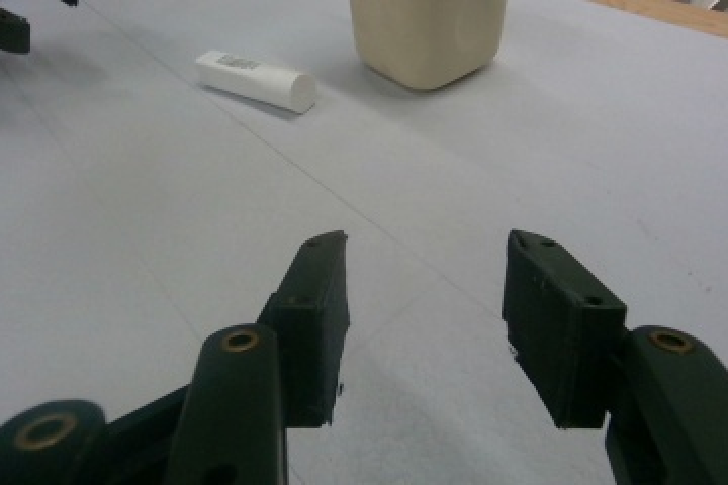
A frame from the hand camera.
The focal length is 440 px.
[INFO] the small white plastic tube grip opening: 23mm
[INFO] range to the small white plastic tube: 268mm
